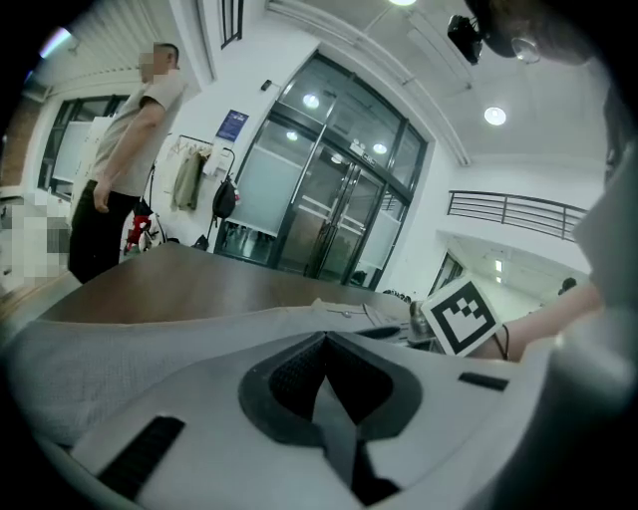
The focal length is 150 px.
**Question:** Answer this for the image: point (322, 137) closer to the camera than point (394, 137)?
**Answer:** Yes.

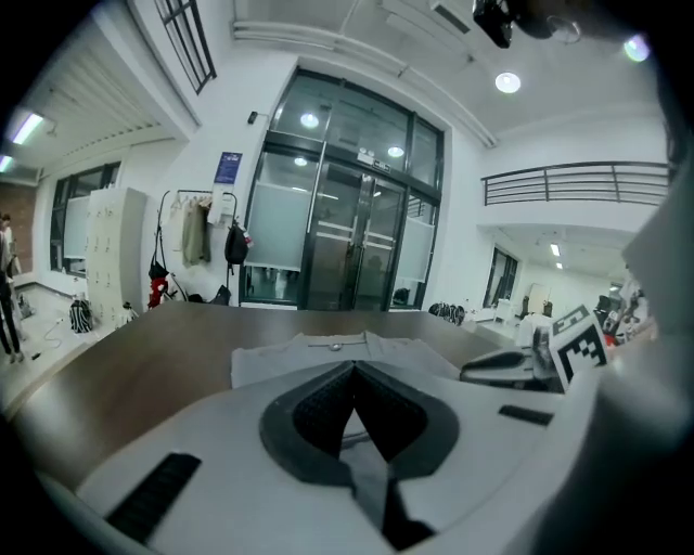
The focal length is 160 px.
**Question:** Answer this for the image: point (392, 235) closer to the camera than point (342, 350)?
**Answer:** No.

